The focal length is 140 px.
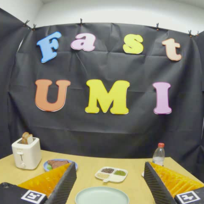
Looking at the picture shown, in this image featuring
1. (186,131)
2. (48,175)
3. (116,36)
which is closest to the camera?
(48,175)

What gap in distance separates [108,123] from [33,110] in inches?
25.56

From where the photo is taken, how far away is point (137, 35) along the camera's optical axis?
116.2 centimetres

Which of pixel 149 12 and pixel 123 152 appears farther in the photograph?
pixel 149 12

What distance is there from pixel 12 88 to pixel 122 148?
1123mm

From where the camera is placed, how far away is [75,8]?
1.218 meters

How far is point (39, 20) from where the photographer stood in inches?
47.24

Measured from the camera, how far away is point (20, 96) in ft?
3.392

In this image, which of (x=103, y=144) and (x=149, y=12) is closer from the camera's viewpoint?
(x=103, y=144)

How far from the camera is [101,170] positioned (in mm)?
681

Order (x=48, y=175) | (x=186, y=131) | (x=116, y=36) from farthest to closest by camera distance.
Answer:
(x=116, y=36)
(x=186, y=131)
(x=48, y=175)

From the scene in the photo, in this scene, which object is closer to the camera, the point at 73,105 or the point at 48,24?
the point at 73,105

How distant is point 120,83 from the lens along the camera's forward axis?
1.119 metres

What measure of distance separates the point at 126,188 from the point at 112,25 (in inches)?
59.18

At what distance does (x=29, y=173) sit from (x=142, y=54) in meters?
1.341

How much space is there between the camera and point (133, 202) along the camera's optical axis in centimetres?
37.8

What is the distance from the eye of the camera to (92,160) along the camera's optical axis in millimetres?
849

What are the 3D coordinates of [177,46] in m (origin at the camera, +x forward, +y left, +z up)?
(1.125, -0.751, 0.659)

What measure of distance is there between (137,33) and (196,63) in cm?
68.0

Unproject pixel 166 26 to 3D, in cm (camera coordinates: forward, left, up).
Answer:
(116.8, -69.0, 98.3)

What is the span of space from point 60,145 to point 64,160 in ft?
1.120

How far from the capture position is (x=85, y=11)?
1.206 m

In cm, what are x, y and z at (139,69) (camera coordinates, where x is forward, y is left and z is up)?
(113.3, -32.6, 32.8)
